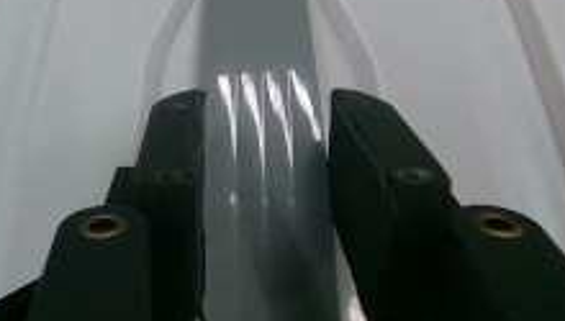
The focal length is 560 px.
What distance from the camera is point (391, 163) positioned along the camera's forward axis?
0.081 m

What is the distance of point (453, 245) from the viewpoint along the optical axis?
74mm

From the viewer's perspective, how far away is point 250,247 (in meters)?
0.097

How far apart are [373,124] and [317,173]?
0.018m

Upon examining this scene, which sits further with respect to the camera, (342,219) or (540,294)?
(342,219)

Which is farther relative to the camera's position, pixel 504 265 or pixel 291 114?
pixel 291 114

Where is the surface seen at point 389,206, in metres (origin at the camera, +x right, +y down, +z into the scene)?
(0.014, 0.006, 0.078)

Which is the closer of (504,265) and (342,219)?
(504,265)

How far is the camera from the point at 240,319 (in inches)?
3.62

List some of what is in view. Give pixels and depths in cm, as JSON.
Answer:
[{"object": "flat grey handle", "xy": [263, 170], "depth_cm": 10.4}]

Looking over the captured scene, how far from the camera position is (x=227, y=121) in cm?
10.9

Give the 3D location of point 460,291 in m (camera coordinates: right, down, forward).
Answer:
(0.021, 0.016, 0.072)

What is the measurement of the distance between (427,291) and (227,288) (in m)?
0.031

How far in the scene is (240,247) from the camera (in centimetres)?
9.6

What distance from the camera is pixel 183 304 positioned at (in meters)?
0.079

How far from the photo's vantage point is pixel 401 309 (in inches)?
3.28

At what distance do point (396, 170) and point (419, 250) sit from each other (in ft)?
0.037
